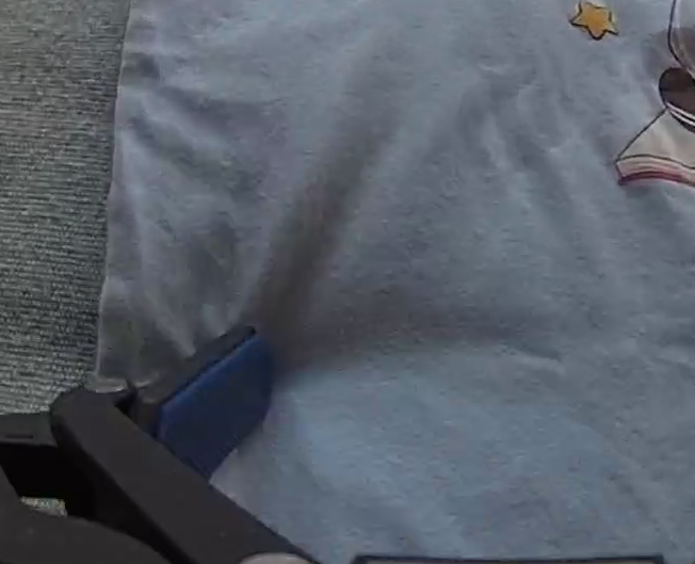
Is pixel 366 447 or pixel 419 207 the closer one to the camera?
pixel 366 447

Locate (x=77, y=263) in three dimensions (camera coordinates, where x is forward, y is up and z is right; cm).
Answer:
(15.9, 0.2, -5.6)

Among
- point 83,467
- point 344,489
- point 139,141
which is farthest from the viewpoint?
point 139,141

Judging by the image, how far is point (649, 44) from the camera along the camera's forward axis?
0.675 feet

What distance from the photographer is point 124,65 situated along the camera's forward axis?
0.583 feet

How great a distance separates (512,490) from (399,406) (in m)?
0.027

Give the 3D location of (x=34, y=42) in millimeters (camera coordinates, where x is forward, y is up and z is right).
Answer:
(183, 56, -81)

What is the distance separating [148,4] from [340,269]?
0.085 meters

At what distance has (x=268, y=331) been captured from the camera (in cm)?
15.5

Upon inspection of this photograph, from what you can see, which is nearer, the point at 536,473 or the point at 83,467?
the point at 83,467

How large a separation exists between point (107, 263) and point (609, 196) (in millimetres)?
114

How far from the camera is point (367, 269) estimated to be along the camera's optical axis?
0.536 ft

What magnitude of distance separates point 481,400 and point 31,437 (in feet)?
0.294

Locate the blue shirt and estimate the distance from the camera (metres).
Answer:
(411, 95), 0.185 metres

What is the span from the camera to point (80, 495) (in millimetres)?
93

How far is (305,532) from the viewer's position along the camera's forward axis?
0.138 metres

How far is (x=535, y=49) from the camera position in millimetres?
199

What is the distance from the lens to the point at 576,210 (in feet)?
0.582
